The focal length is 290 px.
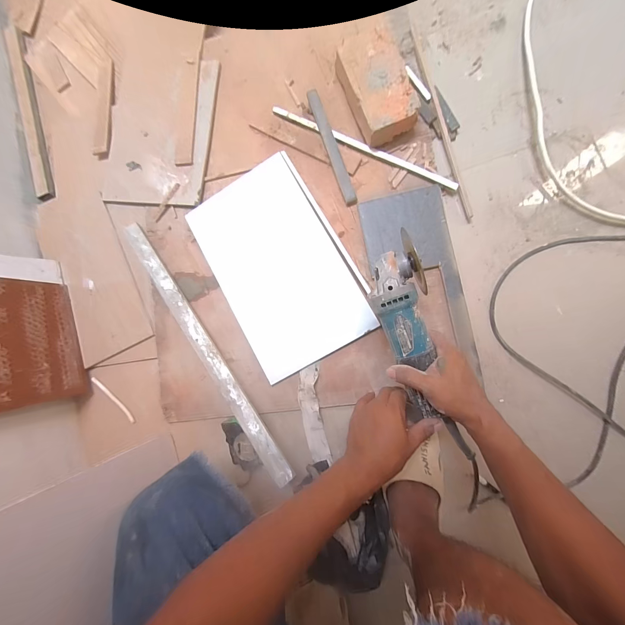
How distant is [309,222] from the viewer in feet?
1.874

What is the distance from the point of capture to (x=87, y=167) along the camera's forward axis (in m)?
0.664

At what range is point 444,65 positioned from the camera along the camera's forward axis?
0.557m

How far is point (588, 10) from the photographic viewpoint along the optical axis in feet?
1.672

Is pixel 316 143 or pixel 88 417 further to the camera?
pixel 88 417

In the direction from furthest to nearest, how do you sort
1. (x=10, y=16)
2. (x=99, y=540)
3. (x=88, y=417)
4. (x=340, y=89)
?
(x=10, y=16) > (x=88, y=417) > (x=340, y=89) > (x=99, y=540)

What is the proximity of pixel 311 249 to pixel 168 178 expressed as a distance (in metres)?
0.345

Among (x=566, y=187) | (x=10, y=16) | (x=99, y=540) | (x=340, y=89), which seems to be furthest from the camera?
(x=10, y=16)

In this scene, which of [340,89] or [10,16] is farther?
[10,16]

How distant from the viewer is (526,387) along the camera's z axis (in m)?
0.509

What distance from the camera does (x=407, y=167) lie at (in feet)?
1.792

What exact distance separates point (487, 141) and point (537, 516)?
1.911 ft

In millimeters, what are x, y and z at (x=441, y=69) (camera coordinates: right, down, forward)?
(246, -463, 558)

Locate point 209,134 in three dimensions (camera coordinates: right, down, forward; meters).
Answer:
(-0.217, -0.374, 0.614)

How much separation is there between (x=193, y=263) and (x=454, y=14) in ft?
2.341

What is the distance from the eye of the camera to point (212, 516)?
1.183ft

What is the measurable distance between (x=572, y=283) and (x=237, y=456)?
0.665 metres

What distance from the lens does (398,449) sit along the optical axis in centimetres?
36.2

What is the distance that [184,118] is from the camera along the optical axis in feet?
2.027

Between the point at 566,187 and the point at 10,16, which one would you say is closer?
the point at 566,187

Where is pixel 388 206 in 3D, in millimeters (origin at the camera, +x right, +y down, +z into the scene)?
(141, -198, 547)

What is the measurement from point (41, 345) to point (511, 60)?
1029 millimetres

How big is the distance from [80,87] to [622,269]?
1.195 meters
